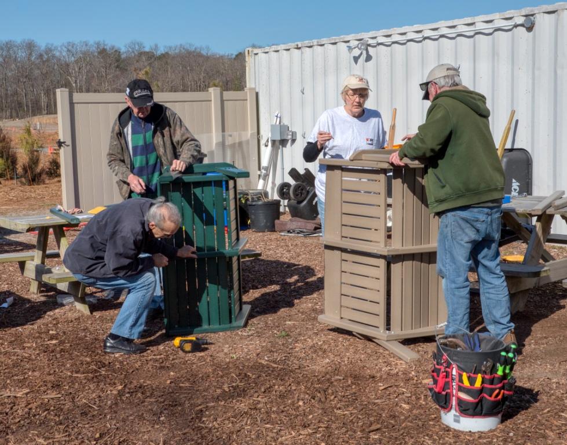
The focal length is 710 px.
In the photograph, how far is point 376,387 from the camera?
4516mm

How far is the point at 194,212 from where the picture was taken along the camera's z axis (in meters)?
5.58

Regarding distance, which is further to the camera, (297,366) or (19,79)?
(19,79)

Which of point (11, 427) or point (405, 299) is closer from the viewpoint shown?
point (11, 427)

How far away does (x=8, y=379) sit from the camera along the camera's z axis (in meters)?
4.83

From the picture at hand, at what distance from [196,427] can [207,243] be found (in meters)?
1.94

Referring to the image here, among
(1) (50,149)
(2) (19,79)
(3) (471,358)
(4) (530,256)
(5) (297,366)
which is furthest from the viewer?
(2) (19,79)

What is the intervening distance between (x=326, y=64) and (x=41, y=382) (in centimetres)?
795

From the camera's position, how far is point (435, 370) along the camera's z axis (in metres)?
3.85

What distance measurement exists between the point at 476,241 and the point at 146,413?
2318 mm

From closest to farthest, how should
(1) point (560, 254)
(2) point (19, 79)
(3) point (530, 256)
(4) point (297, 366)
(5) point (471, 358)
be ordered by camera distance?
(5) point (471, 358) < (4) point (297, 366) < (3) point (530, 256) < (1) point (560, 254) < (2) point (19, 79)

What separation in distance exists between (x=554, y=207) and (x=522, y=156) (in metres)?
3.06

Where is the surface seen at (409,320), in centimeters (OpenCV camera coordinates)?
(93, 72, 517)

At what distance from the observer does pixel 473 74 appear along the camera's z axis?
934 cm

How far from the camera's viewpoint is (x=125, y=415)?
4.18m

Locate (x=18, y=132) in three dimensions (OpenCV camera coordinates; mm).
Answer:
(-9641, -3259, 25703)

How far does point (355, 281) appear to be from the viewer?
208 inches

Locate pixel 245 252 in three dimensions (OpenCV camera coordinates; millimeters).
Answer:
(-361, 287, 6660)

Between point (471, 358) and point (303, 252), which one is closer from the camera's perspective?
point (471, 358)

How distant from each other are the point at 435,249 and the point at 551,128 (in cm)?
434

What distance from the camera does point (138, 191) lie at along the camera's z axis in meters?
5.71

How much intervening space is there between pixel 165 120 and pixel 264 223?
508cm

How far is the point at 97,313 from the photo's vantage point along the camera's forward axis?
645cm
